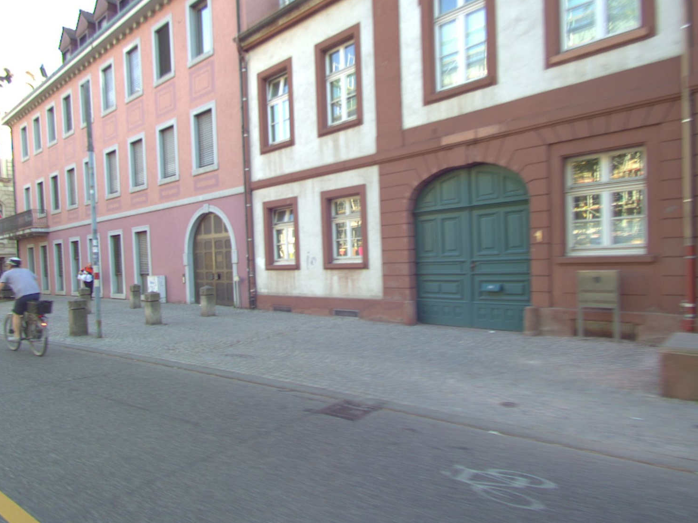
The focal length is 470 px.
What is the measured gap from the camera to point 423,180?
33.2 feet

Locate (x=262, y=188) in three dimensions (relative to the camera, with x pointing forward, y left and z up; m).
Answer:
(13.60, 2.55, 2.08)

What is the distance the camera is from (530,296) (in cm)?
902

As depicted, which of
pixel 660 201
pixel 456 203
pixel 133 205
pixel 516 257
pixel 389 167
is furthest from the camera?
pixel 133 205

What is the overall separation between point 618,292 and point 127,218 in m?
17.9

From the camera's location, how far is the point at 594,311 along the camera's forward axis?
8087 millimetres

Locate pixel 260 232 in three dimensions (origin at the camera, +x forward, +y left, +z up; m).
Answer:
(13.78, 2.65, 0.82)

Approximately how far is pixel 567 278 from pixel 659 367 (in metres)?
2.42

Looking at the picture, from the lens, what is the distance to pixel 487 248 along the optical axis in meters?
9.51

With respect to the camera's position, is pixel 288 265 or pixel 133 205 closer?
pixel 288 265

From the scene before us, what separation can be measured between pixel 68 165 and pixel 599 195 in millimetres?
23938

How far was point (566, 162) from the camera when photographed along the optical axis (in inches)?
331

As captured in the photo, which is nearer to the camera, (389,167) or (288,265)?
(389,167)

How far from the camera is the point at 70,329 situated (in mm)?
11558

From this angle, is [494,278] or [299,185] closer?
[494,278]

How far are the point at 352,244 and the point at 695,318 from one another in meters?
6.78

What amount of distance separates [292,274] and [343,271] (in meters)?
1.84

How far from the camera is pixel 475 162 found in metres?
9.40

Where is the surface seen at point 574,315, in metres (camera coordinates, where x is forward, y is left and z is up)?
(8.26, -3.76, -0.89)

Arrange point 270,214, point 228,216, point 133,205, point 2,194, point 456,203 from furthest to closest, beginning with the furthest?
point 2,194
point 133,205
point 228,216
point 270,214
point 456,203

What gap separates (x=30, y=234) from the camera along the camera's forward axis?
24919mm

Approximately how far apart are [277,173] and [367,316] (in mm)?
4878

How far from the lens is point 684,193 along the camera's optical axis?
726 centimetres
